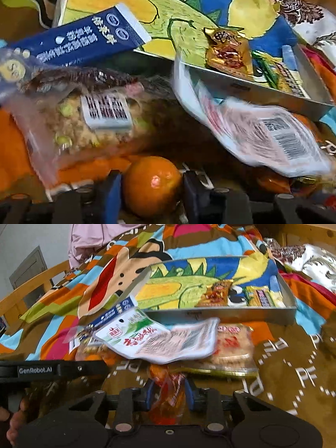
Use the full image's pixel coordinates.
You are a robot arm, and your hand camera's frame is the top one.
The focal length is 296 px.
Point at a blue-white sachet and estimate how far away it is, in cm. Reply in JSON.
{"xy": [43, 61], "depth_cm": 18.6}
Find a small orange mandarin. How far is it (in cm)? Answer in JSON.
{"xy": [152, 184], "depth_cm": 13.7}
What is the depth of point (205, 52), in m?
0.35
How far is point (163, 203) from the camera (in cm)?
13.7
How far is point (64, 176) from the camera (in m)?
0.15
